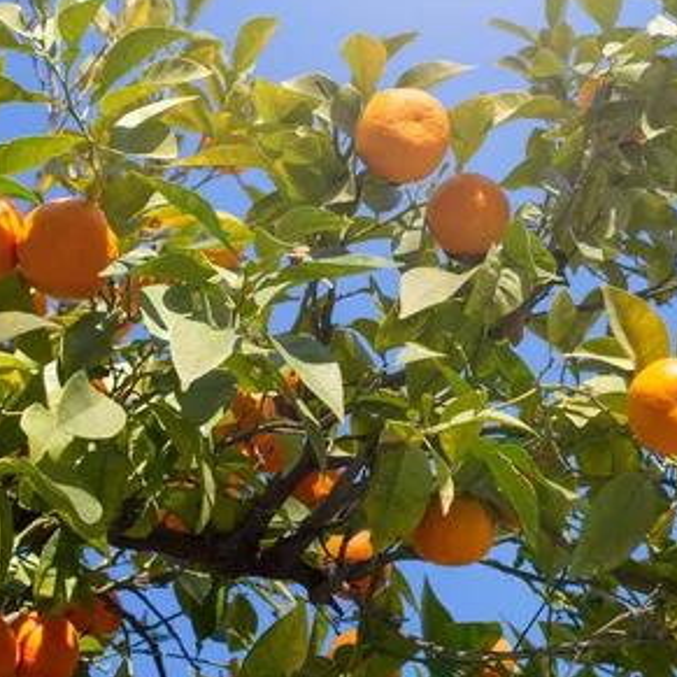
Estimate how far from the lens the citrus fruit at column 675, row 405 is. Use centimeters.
The camera is 133.3cm from the citrus fruit at column 675, row 405.

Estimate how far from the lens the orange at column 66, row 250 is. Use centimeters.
The camera is 139.8cm from the orange at column 66, row 250.

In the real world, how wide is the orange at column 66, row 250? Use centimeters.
6.9cm or so.

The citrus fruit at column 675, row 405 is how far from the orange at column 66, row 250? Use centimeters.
That's roughly 44.3cm.

